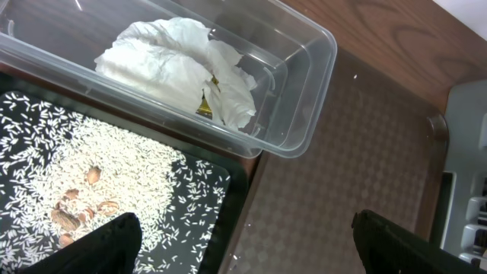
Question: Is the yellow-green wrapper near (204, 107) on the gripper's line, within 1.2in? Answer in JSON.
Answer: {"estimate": false}

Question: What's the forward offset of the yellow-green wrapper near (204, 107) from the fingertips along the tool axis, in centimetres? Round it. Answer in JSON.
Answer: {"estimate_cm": 16}

